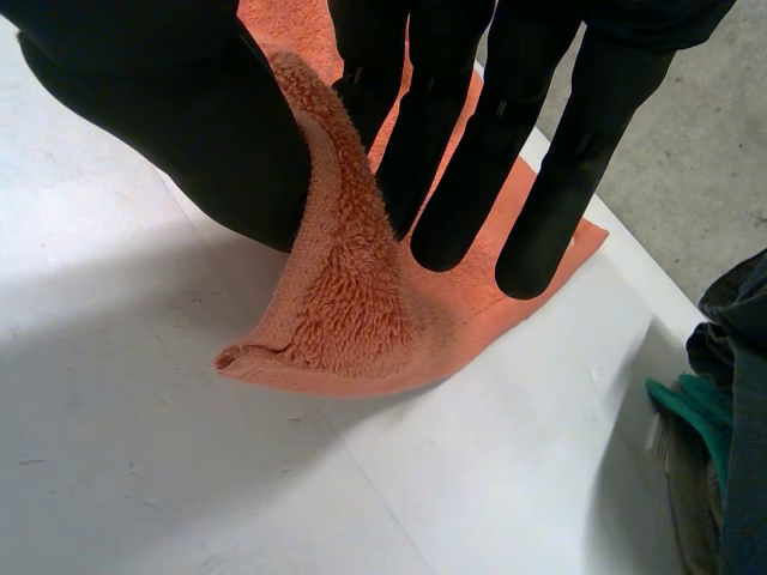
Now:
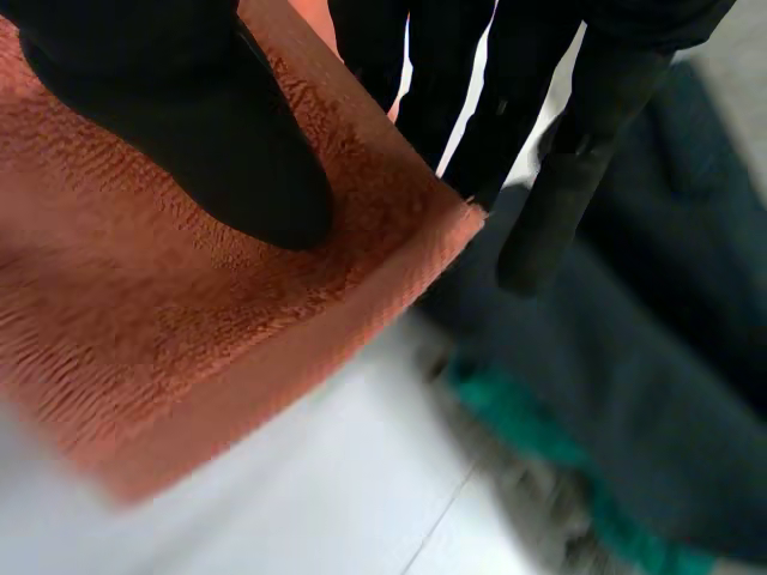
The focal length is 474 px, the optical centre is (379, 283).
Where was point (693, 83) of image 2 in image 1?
out of view
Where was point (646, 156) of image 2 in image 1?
out of view
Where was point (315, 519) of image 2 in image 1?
out of view
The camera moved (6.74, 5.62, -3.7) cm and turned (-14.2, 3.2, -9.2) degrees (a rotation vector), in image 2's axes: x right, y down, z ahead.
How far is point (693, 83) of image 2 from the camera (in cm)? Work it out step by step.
In image 1: out of view, so can't triangulate
Depth by eye ≈ 17.9 cm
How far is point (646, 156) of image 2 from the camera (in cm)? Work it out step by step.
In image 1: out of view, so can't triangulate
Depth by eye ≈ 18.7 cm
